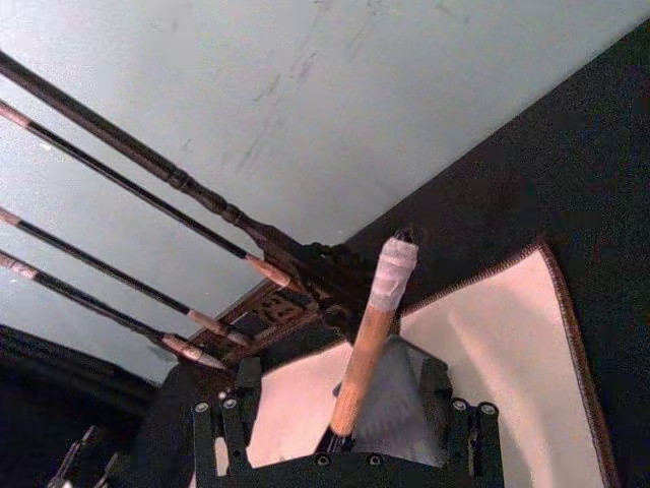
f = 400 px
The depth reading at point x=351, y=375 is 196 millimetres.
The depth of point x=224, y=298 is 672 millimetres.
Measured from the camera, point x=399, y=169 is 416 millimetres away.
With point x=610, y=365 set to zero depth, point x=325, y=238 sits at 330 millimetres.
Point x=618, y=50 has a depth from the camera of 284 millimetres.
